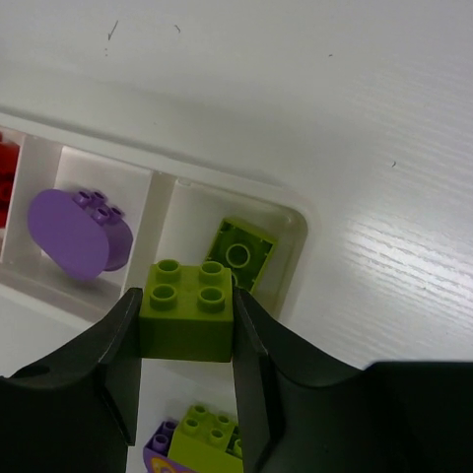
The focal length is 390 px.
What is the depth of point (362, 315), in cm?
21.7
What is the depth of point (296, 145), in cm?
22.0
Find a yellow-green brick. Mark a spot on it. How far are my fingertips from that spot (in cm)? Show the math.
Where the fingertips would meet: pixel (187, 297), depth ≈ 14.9 cm
Yellow-green brick: pixel (185, 314), depth ≈ 12.5 cm
Forward = object depth - fingertip depth = 12.5 - 14.9 = -2.4 cm
Right of the fingertips ≈ 0.0 cm
Down from the fingertips ≈ 0.2 cm
Straight-line distance = √(forward² + right² + down²) = √((-2.4)² + 0.0² + 0.2²) = 2.4 cm
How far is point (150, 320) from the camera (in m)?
0.124
